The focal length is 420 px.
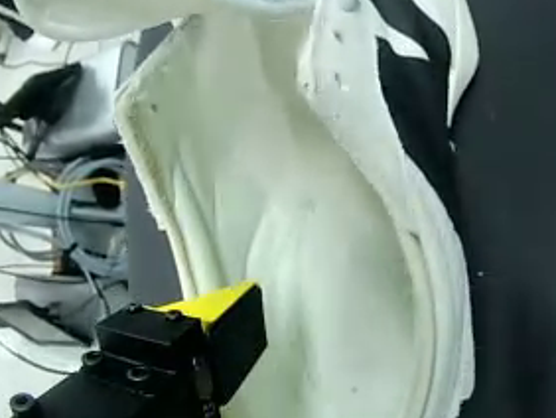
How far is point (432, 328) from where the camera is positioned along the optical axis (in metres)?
0.102

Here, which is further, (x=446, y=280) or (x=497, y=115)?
(x=497, y=115)

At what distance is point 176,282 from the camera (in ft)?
0.762

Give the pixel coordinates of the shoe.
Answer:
(314,172)

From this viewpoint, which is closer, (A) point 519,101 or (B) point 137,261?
(A) point 519,101

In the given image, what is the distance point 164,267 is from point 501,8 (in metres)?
0.230

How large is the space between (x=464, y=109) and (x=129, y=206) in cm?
20.2

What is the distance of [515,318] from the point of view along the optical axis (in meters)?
0.158

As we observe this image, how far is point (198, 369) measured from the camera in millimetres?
85

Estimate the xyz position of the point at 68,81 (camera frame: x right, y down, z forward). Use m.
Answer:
(-0.567, -0.286, 0.954)

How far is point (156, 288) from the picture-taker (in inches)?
9.45

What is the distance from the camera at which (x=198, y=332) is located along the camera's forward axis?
0.287 feet

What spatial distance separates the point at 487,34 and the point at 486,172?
0.069 metres

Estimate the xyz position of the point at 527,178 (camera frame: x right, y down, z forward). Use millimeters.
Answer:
(108, -11, 159)

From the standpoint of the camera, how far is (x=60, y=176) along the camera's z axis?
976 mm

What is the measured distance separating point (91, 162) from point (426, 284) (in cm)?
101.8

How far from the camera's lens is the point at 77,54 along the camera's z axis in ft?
4.883
